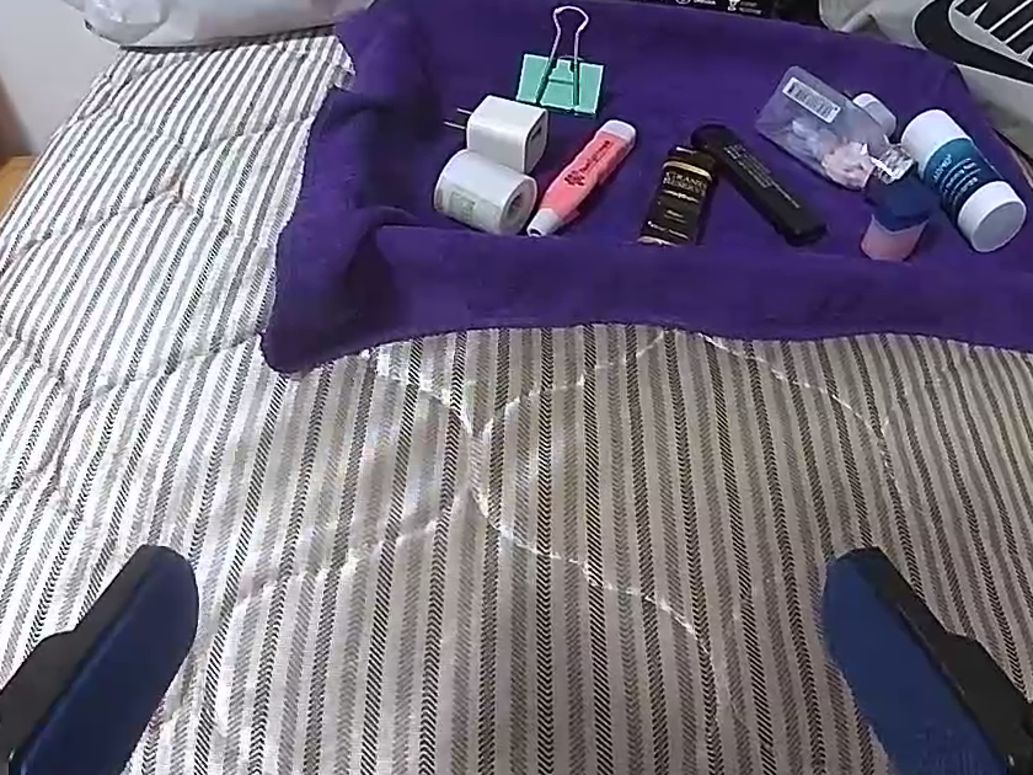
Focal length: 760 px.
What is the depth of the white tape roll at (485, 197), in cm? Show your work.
Real span: about 3.9 cm
Edges: (441, 175), (529, 215)
Span in pixels = sqrt((529 - 441)^2 + (215 - 175)^2) = 97 px
Depth = focal length * real span / span in pixels = 760 * 3.9 / 97 = 30.6 cm
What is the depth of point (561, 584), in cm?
21.8
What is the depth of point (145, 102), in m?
0.376
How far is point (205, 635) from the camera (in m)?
0.199
